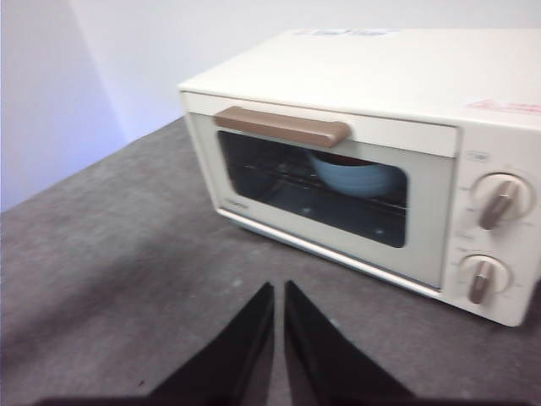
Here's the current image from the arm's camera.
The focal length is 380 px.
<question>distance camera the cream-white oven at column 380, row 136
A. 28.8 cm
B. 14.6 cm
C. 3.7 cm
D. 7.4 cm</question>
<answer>A. 28.8 cm</answer>
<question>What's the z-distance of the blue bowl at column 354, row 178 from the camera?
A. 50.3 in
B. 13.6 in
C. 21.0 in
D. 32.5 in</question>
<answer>B. 13.6 in</answer>
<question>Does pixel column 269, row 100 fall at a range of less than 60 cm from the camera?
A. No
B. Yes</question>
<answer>B. Yes</answer>
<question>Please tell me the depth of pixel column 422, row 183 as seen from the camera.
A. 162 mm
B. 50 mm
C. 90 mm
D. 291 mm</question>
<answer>D. 291 mm</answer>
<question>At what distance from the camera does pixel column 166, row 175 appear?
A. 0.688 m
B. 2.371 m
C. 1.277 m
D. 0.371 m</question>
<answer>A. 0.688 m</answer>
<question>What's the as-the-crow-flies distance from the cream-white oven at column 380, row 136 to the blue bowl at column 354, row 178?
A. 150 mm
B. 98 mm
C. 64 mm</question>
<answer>C. 64 mm</answer>
